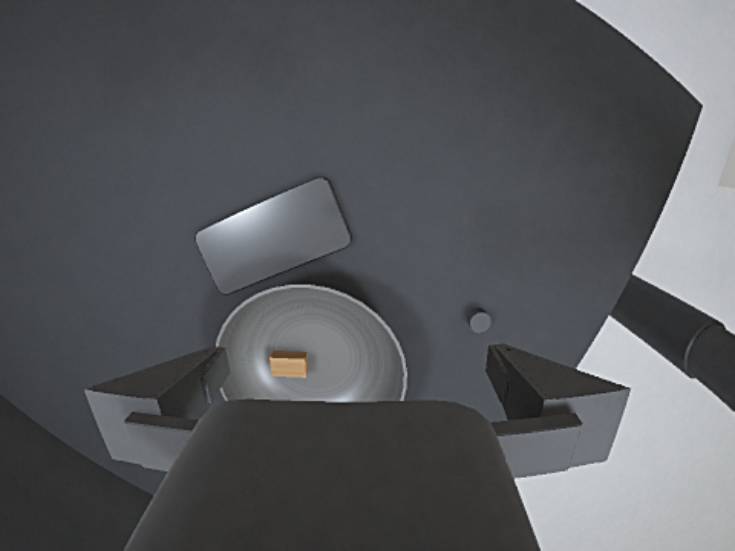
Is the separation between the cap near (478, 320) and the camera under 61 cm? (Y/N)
Y.
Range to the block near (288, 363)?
40.5 cm.
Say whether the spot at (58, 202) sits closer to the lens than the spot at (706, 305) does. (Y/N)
Y.
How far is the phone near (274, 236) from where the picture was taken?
38.2 cm.
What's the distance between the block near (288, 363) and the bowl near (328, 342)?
4.8 cm.
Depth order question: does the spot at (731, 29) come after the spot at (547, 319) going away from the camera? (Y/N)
Y.
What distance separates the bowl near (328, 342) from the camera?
41.6 cm.
